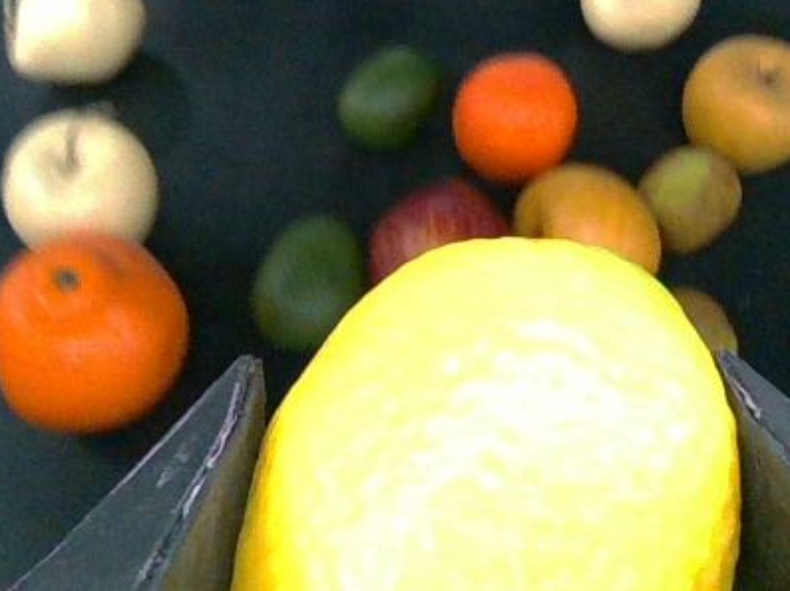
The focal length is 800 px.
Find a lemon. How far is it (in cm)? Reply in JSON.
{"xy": [498, 458], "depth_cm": 7.9}
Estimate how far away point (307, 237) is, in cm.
45.1
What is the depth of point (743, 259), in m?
0.52
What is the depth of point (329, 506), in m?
0.08
